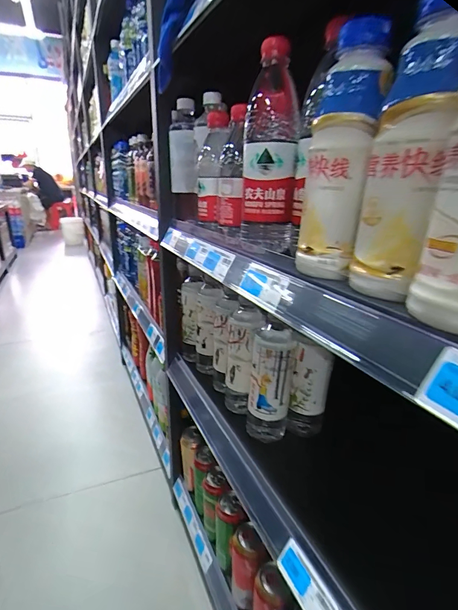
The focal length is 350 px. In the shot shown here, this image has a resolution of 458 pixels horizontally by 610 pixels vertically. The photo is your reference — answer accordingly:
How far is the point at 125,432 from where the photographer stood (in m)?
1.191

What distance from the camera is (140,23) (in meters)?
0.720

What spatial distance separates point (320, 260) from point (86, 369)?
148.6 cm

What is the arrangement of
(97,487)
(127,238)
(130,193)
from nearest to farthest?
(97,487) → (130,193) → (127,238)

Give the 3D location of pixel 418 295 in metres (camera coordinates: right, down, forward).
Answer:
(0.121, -0.006, 0.227)

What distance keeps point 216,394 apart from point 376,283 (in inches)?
17.35

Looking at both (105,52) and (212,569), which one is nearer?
(212,569)

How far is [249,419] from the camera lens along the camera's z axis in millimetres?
564

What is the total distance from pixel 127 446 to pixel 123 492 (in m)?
0.166

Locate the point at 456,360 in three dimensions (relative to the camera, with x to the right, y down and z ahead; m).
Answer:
(0.127, 0.031, 0.198)

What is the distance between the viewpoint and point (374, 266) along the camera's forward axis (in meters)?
0.268

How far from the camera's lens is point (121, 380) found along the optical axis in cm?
146.5

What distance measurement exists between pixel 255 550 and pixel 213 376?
307 millimetres

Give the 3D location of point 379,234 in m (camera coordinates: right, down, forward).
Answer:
(0.111, -0.052, 0.265)

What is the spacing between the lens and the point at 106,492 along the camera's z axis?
0.984 m

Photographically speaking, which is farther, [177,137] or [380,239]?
[177,137]

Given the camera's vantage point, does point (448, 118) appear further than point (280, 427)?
No

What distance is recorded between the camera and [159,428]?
1.045 meters

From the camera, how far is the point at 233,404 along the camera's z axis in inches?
23.79

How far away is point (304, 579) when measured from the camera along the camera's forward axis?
0.361 metres

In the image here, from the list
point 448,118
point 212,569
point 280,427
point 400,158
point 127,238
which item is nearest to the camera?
point 448,118

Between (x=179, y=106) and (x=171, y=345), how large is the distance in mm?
493

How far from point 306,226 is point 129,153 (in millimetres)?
901
